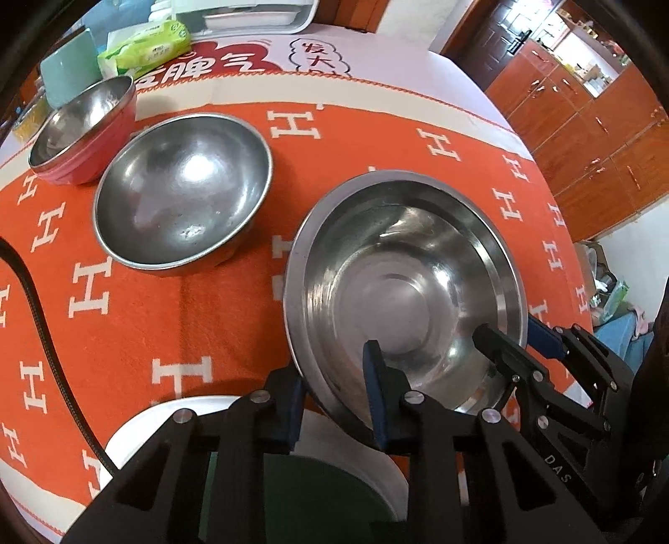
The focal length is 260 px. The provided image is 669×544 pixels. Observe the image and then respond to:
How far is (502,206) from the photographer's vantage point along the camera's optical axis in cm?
25.7

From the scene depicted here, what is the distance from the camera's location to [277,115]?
0.693ft

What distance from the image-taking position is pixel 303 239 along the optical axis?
0.11 meters

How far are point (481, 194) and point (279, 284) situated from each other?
0.25 m

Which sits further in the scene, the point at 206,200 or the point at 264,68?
the point at 264,68

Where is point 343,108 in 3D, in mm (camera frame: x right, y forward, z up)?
(12, 237, 195)

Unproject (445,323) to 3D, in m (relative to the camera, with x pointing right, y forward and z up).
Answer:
(0.077, 0.163, -0.027)

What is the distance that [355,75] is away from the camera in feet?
0.89

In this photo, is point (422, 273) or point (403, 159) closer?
point (422, 273)

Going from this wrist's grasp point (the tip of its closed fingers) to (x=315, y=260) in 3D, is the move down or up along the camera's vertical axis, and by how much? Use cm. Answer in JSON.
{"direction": "up", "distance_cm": 4.6}

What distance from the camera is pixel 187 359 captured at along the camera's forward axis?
0.14 meters

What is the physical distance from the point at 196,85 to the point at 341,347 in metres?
0.33

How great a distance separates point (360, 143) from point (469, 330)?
19.3 cm

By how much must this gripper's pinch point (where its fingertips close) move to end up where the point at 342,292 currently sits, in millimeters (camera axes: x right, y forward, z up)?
(6, 21, 30)

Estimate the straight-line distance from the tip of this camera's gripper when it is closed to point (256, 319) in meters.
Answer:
0.06

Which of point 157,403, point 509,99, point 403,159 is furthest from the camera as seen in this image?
point 509,99

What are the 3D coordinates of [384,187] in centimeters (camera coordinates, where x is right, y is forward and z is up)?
(2.8, 12.9, 5.2)

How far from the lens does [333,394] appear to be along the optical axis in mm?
94

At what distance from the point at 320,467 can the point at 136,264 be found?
0.14m

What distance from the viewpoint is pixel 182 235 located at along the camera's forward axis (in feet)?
0.43

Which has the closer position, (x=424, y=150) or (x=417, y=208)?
(x=417, y=208)

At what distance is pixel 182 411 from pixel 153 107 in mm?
305

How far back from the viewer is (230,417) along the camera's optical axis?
66 millimetres

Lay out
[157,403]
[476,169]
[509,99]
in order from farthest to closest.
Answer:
[509,99], [476,169], [157,403]

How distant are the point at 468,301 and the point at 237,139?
183 mm

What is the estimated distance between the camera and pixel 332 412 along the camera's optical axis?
0.09 m

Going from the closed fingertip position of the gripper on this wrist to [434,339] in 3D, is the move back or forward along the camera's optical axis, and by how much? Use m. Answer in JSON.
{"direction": "forward", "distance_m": 0.030}
